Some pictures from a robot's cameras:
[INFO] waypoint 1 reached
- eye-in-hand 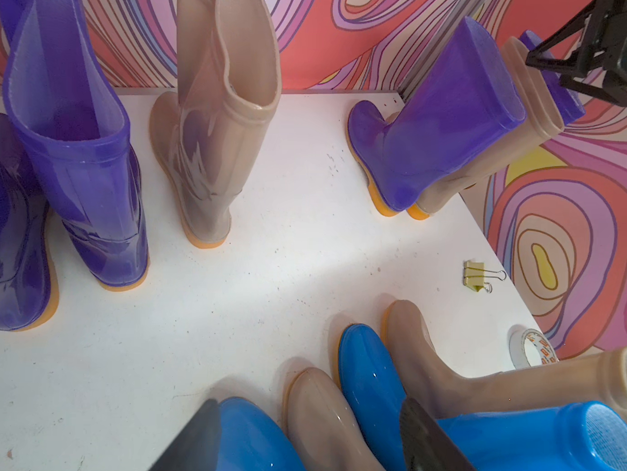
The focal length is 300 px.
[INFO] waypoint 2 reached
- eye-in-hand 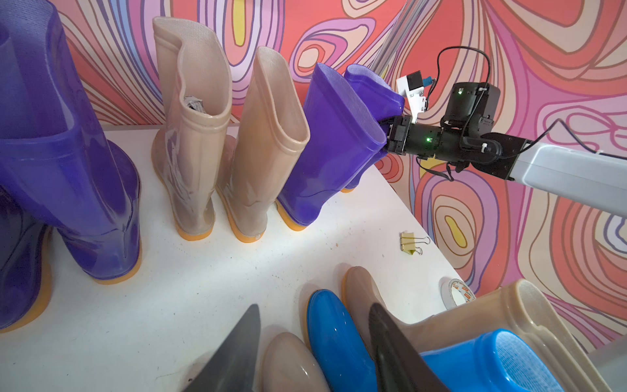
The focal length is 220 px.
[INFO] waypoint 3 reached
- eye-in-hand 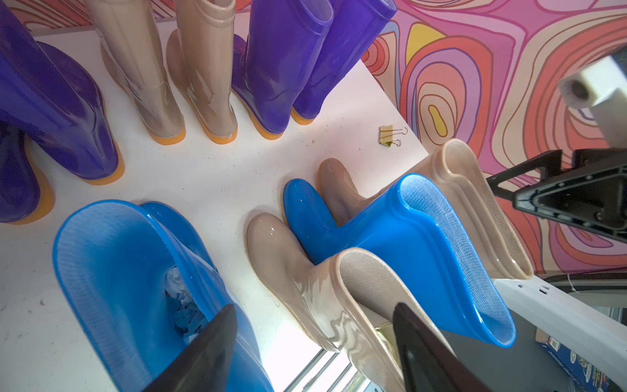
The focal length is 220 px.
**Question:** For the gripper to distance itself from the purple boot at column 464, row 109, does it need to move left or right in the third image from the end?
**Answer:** Left

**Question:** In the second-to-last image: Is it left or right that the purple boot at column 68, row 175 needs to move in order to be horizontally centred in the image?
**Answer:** Right

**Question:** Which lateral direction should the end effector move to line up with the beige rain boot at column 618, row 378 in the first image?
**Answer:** Right

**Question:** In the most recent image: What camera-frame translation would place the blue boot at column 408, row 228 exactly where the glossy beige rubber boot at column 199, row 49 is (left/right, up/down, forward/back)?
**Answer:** Left by 22.4 cm, up by 18.7 cm and forward by 4.6 cm

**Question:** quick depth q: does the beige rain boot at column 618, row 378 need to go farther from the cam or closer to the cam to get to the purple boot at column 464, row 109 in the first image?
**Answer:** Farther

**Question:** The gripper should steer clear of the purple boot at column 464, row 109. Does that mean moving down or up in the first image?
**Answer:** Down

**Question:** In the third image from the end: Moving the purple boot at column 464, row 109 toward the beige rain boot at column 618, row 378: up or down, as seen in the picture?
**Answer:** Down

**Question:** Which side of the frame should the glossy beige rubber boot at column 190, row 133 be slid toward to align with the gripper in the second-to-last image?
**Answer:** Right

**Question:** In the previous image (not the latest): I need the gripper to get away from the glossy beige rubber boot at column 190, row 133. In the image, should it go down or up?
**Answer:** Down

